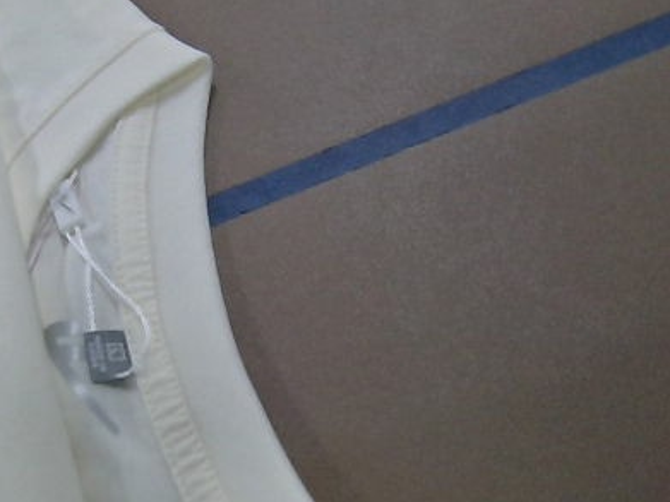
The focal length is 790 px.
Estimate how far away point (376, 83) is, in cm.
23.4
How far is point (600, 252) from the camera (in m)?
0.201
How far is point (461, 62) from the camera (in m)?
0.231
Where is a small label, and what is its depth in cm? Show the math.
Position in the image: (107, 345)
Edge pixels: (86, 359), (130, 351)
Size in the image = sqrt((130 - 86)^2 + (359 - 351)^2) = 45 px
True size ≈ 1.2 cm
Depth = focal length * true size / size in the image = 790 * 1.2 / 45 = 21.1 cm
